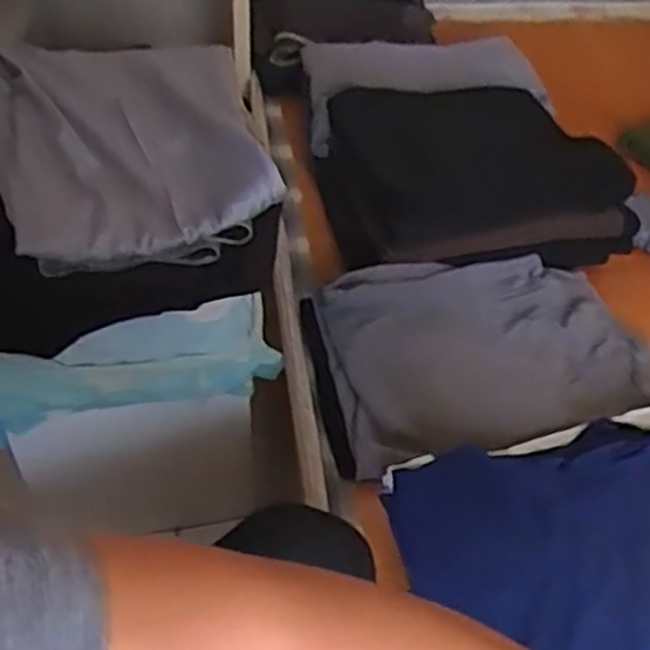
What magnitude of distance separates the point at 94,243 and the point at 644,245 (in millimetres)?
742

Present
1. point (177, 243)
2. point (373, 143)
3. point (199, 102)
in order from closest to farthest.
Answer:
point (177, 243) < point (199, 102) < point (373, 143)

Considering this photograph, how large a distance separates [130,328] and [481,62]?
2.724 feet

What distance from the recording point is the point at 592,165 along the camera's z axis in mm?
1175

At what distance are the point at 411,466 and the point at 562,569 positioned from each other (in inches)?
6.28

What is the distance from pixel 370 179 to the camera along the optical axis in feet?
3.907

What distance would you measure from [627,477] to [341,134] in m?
0.606

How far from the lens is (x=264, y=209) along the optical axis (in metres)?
0.782

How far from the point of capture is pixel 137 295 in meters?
1.062

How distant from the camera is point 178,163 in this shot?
84.6 centimetres

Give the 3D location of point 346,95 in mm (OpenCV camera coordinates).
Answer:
(27, -297, 1097)

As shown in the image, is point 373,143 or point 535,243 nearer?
point 535,243

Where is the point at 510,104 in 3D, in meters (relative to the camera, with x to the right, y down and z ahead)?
(0.251, -0.298, 1.151)

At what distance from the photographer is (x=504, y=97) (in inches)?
45.68

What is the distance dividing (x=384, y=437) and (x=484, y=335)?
0.182 meters

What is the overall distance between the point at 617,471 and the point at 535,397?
0.146m

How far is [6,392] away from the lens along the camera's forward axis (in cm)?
88.6

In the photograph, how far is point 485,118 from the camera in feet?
3.781

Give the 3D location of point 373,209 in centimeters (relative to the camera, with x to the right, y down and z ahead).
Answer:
(6.9, -16.7, 121.9)

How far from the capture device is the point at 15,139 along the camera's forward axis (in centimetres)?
80.7

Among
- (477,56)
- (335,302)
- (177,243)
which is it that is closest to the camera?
(177,243)

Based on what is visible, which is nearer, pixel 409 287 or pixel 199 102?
pixel 199 102

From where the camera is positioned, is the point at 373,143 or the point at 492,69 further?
the point at 492,69
